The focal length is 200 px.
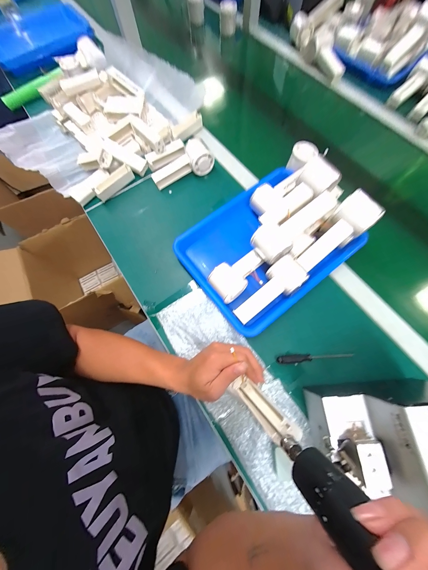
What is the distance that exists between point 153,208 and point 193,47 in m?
0.886

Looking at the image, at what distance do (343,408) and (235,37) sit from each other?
3.725 feet

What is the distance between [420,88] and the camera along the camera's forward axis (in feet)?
1.788

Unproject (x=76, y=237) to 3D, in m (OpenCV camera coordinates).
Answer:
(-0.634, -0.219, 0.917)

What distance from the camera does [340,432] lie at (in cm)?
26.0

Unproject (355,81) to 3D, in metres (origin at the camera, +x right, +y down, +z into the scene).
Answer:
(0.404, -0.585, 0.570)

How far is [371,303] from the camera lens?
1.331ft

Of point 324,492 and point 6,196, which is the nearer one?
point 324,492

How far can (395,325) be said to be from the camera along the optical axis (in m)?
0.379

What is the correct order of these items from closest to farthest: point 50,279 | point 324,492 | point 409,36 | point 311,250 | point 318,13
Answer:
point 324,492 < point 311,250 < point 409,36 < point 318,13 < point 50,279

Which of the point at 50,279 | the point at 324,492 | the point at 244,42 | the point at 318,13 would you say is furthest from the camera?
the point at 50,279

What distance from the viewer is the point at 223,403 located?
34.4 cm

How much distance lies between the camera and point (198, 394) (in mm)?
289

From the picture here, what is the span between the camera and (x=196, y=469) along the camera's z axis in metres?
0.438

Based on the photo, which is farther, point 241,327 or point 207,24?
point 207,24

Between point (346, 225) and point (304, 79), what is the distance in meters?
0.701

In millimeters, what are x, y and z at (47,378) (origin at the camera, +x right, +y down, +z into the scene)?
(-205, 115, 245)

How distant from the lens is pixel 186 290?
16.27 inches

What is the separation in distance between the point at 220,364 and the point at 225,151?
55.0 centimetres

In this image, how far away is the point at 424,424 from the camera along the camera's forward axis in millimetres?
203

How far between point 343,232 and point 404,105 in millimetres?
550

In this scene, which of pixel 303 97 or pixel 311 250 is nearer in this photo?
pixel 311 250

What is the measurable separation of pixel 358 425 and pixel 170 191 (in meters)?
0.559
